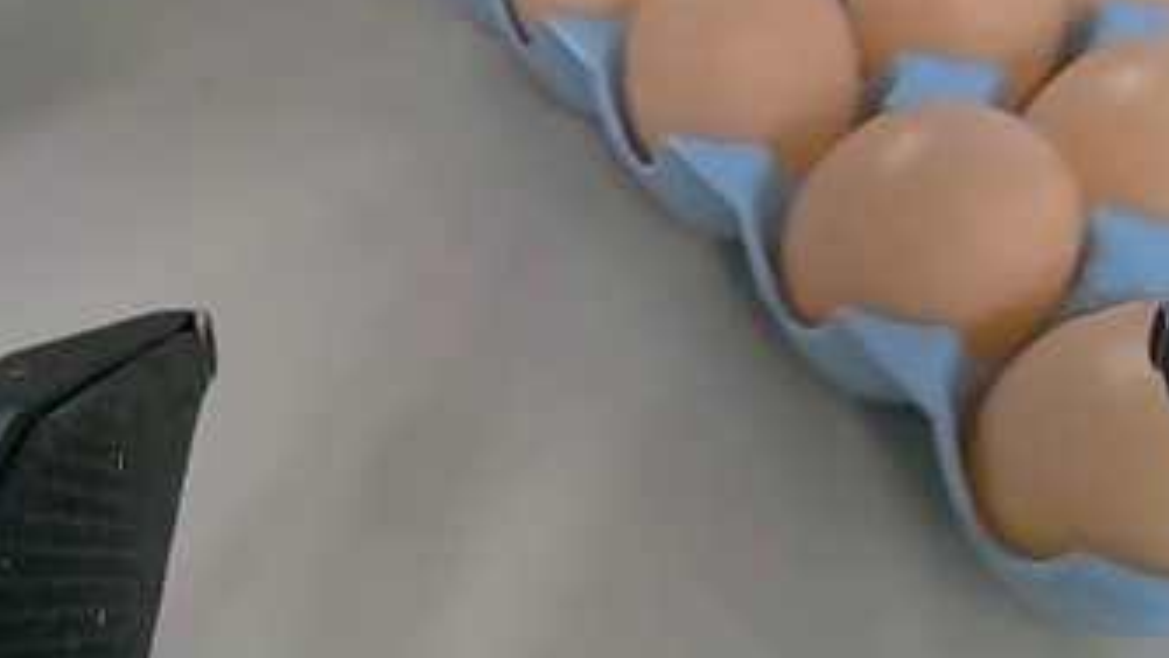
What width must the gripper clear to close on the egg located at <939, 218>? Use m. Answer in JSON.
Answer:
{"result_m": 0.044}
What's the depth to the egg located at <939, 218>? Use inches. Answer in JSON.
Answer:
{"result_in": 8.1}
